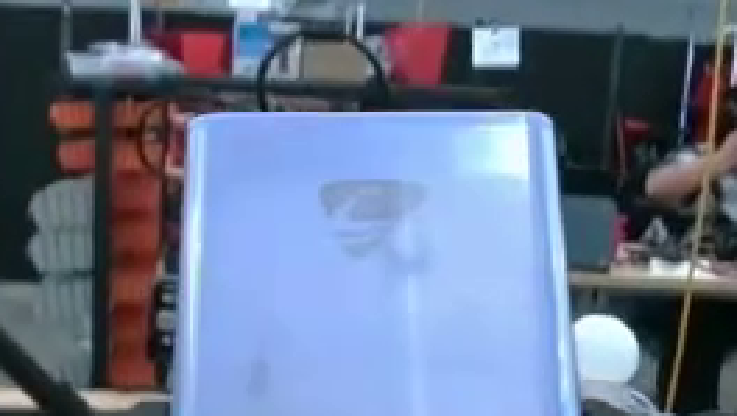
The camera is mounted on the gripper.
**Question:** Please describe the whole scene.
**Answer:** A large, smooth, pale blue object with a faint dark smudge fills the middle of a blurry view. Behind it is a cluttered workspace with stacked orange and grey items on the left, and red items along the top. On the right there is a table, a round white object and part of a person.

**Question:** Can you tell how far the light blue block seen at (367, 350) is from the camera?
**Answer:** around 0.09 meters

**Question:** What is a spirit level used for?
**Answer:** It is used to check whether a surface is perfectly horizontal or vertical.

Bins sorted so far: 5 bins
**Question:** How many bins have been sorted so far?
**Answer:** 5 bins

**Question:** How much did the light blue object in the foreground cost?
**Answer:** Can't tell from the photo.

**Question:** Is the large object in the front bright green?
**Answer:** No, it is a pale blue color.

